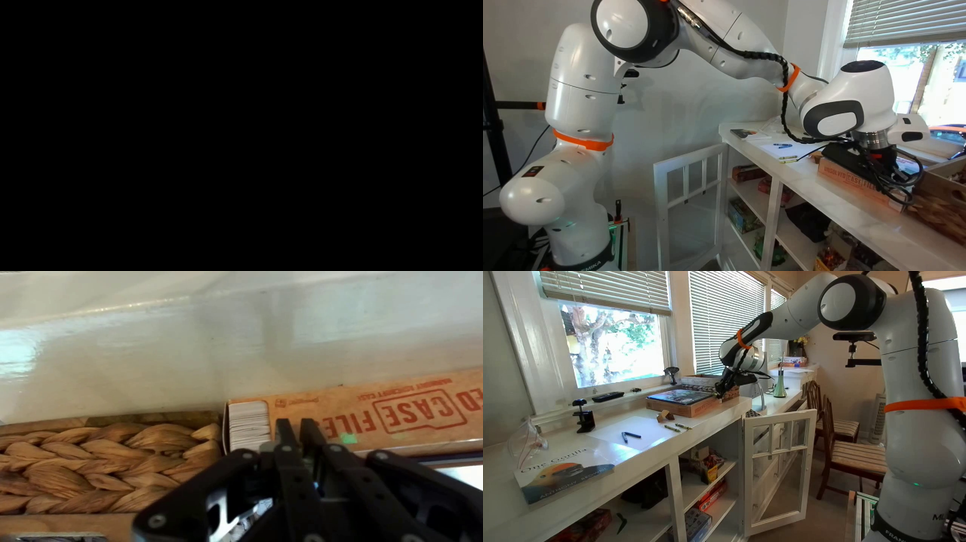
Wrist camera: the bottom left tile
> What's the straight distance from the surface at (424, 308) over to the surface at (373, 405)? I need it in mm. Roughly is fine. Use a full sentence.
Taking depth into account, the surface at (424, 308) and the surface at (373, 405) are 64 millimeters apart.
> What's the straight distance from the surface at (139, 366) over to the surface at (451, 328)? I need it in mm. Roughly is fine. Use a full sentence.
Taking depth into account, the surface at (139, 366) and the surface at (451, 328) are 193 millimeters apart.
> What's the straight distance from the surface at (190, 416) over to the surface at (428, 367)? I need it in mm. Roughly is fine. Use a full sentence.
Taking depth into account, the surface at (190, 416) and the surface at (428, 367) are 170 millimeters apart.
